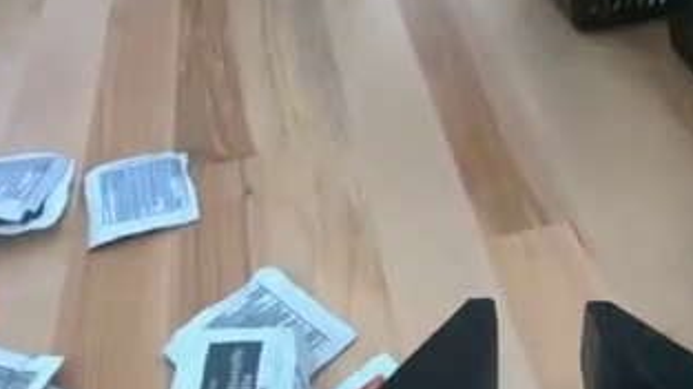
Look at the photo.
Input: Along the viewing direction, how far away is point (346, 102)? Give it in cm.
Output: approx. 38.2 centimeters
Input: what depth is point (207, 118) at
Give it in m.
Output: approx. 0.390 meters
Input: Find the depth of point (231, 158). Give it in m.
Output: approx. 0.365 meters
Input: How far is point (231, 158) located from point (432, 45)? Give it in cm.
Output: approx. 13.2 centimeters
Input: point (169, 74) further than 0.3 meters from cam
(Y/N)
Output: Y
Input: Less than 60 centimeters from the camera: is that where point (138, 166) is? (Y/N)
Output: Y
